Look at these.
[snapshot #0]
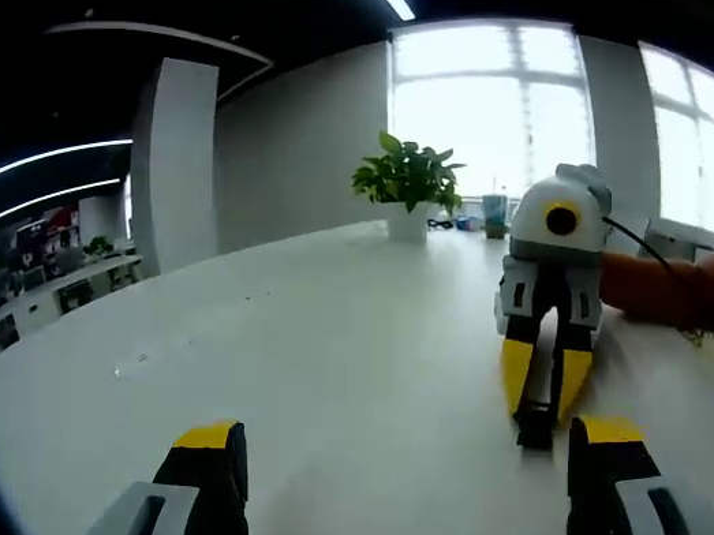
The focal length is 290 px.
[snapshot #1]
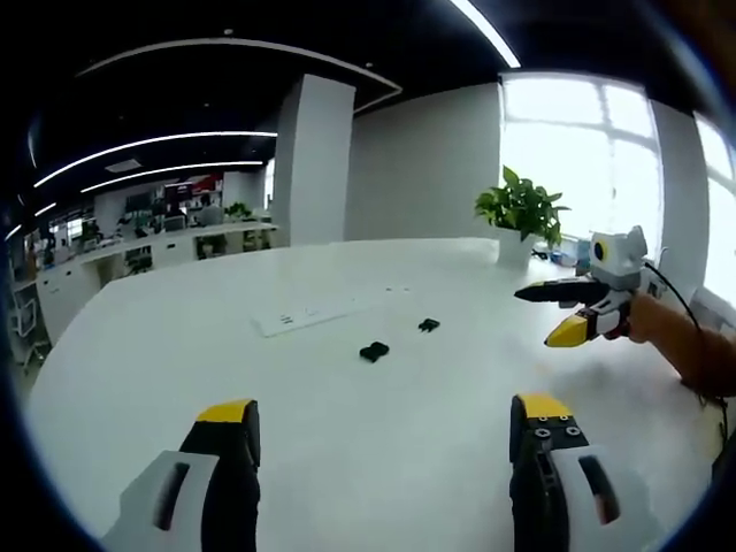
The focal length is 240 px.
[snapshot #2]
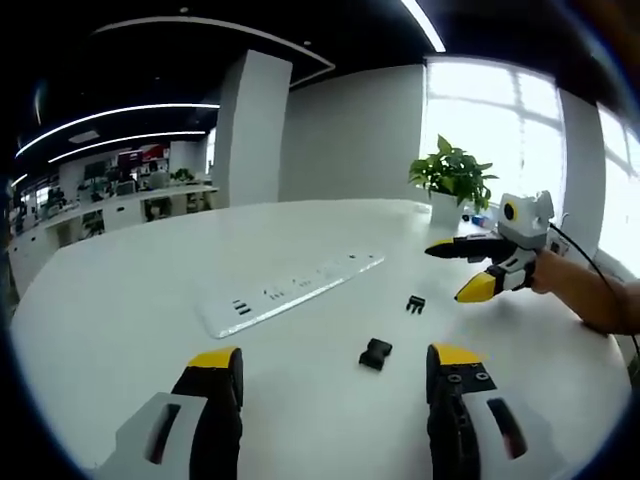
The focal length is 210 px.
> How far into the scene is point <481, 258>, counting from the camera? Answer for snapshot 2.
26.7 centimetres
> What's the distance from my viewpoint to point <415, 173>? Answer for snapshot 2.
84.5 centimetres
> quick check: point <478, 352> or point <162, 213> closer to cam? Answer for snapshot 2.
Point <478, 352>
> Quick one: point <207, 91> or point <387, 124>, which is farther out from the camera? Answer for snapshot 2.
Point <207, 91>
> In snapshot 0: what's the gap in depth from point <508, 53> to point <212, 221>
88.9 centimetres
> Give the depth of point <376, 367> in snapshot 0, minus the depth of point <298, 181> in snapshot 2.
-308.5 centimetres
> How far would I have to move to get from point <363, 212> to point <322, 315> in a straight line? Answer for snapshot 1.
342.4 centimetres
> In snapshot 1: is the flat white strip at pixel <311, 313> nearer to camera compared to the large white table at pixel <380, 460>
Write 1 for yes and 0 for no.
0
